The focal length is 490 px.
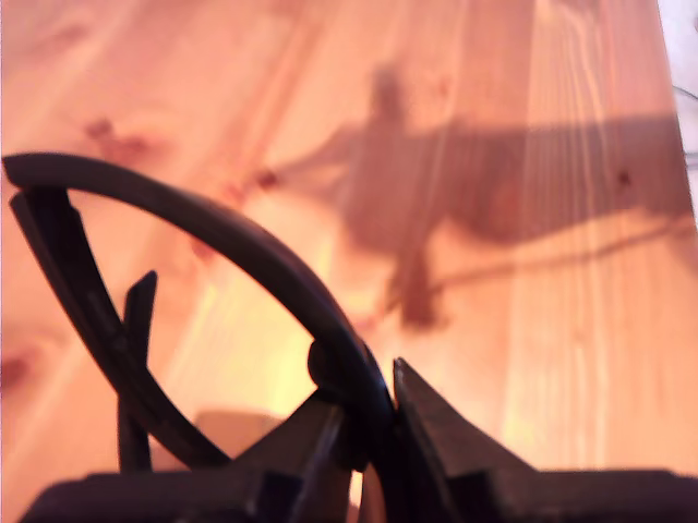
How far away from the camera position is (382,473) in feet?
0.344

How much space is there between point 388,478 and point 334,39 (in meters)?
0.304

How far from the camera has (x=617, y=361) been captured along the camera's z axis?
0.680 ft

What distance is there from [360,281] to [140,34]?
0.253 meters

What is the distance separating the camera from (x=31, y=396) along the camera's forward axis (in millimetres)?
204

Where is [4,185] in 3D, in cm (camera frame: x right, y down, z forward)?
(-19.0, -4.4, 26.7)

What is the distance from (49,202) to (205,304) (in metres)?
0.128

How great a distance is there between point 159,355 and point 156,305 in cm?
2.5

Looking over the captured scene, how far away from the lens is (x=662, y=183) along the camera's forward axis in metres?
0.259

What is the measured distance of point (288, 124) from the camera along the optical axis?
29.0cm

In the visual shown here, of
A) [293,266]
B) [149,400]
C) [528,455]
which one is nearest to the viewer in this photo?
[293,266]

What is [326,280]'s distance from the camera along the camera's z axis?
231 mm

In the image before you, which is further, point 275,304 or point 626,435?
point 275,304

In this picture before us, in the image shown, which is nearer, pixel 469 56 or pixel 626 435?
pixel 626 435

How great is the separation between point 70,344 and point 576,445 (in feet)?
0.700

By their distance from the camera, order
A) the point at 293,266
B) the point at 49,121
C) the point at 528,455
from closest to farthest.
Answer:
1. the point at 293,266
2. the point at 528,455
3. the point at 49,121

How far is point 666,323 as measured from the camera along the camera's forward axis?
0.710ft

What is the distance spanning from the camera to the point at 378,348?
212 millimetres

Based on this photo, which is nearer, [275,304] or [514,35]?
[275,304]

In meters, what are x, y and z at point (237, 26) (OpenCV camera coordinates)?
(-0.083, -0.168, 0.345)

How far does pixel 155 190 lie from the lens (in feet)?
0.303

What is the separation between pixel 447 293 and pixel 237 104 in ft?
0.578

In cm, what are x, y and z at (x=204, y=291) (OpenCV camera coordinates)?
(-7.1, 1.1, 23.0)
